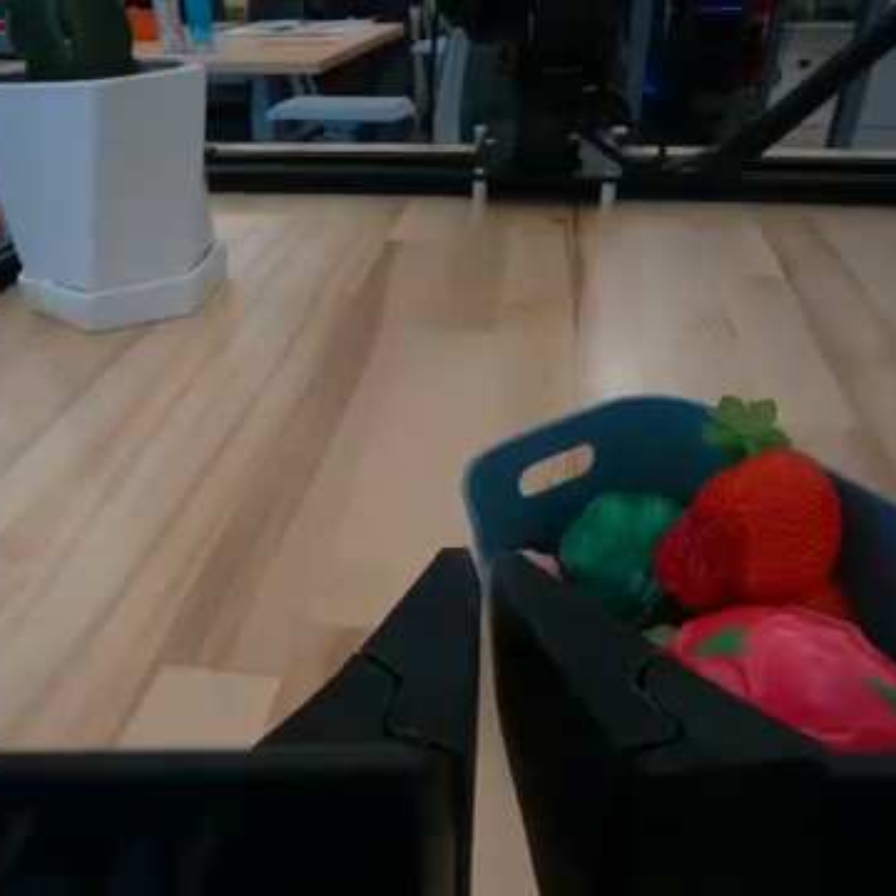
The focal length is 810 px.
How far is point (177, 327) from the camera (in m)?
0.499
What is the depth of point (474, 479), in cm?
26.6
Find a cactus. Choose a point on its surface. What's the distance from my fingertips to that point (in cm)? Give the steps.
Where the fingertips would meet: at (483, 596), depth ≈ 11.0 cm
Cactus: at (73, 38), depth ≈ 43.8 cm
Ahead = object depth - fingertip depth = 43.8 - 11.0 = 32.8 cm
Right of the fingertips ≈ -19.4 cm
Down from the fingertips ≈ -24.8 cm
Total distance = sqrt(ahead^2 + right^2 + down^2) = sqrt(32.8^2 + (-19.4)^2 + (-24.8)^2) = 45.5 cm
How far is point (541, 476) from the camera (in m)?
0.295
